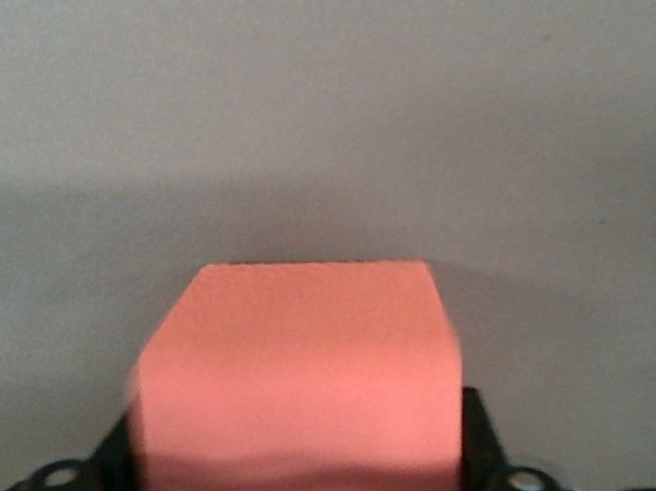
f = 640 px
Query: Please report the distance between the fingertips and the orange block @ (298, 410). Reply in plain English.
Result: Something like 2.1 inches.
